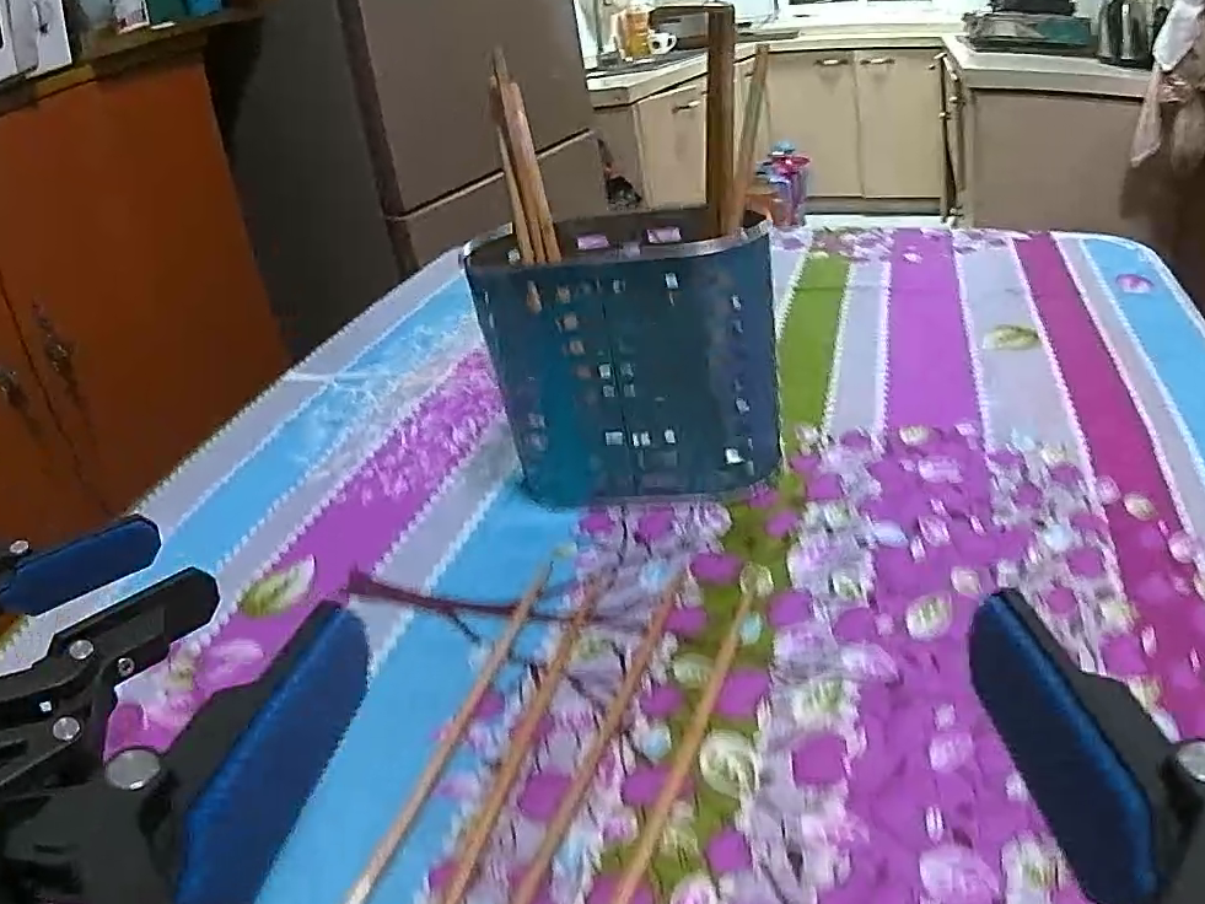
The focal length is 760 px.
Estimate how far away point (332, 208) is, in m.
1.026
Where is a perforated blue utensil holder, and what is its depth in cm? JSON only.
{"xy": [634, 377], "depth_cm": 36.4}
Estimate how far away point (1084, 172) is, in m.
1.485
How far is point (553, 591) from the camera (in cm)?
35.5
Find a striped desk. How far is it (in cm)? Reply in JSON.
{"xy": [1093, 377], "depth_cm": 44.7}
